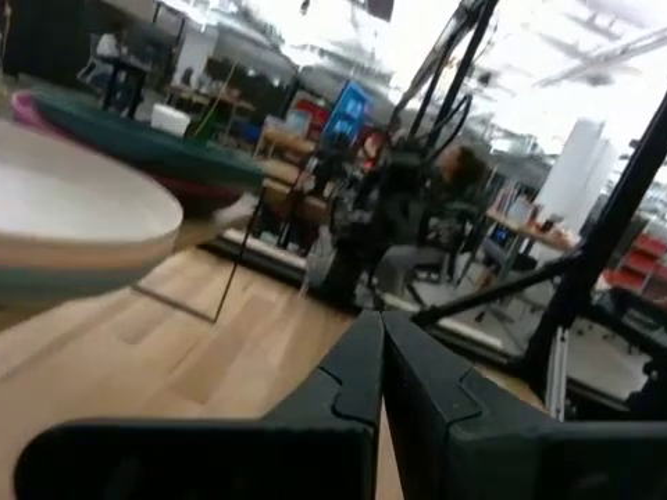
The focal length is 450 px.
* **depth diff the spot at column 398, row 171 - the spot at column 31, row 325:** 195 millimetres
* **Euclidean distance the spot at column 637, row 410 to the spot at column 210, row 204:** 856 millimetres
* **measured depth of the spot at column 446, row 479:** 61 millimetres
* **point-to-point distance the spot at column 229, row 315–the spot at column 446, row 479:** 544 millimetres
